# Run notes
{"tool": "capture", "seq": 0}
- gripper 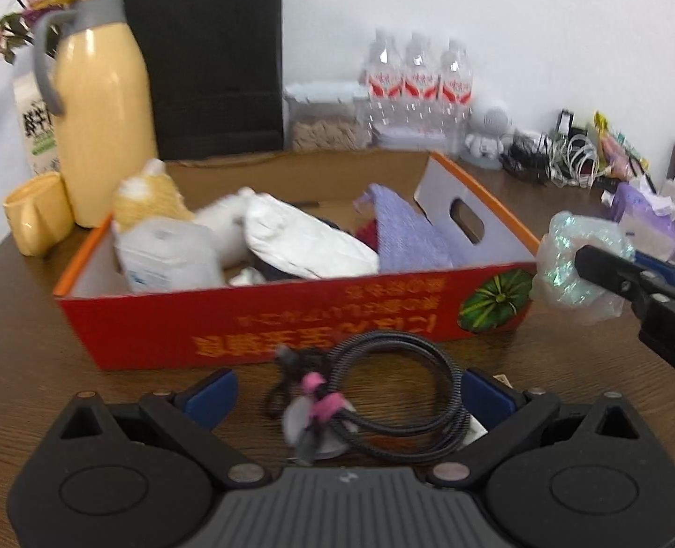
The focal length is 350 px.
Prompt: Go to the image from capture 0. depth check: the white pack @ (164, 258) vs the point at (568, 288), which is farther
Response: The white pack @ (164, 258)

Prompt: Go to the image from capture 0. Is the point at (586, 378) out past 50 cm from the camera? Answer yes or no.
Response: No

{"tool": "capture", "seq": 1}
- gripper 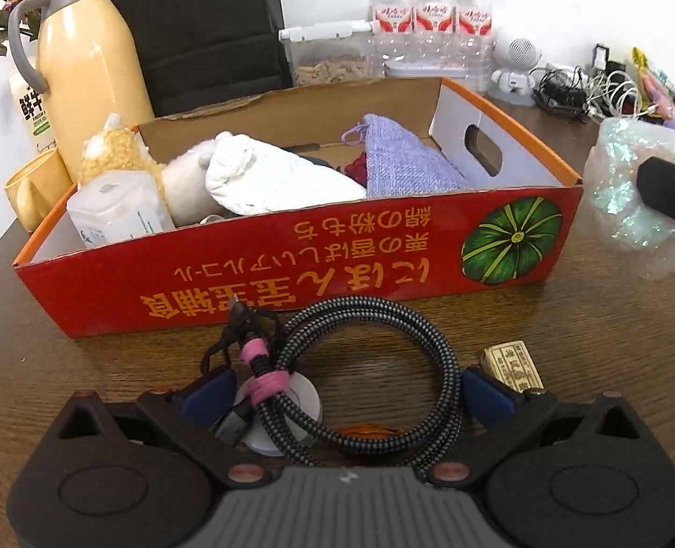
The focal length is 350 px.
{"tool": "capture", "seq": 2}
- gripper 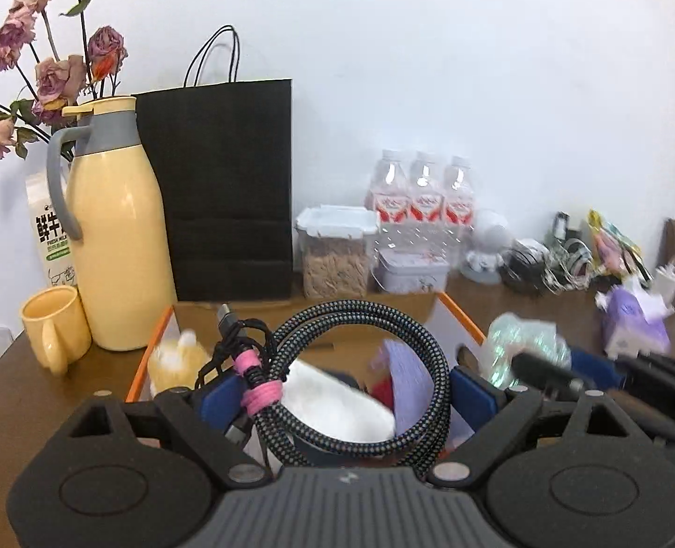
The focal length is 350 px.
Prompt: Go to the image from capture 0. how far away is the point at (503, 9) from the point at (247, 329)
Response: About 68.5 cm

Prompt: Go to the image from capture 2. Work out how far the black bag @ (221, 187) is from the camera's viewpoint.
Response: About 47.6 cm

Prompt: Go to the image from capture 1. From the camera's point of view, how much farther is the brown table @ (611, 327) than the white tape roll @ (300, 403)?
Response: About 2.2 cm

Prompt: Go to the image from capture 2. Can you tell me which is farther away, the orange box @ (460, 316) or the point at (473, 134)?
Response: The point at (473, 134)

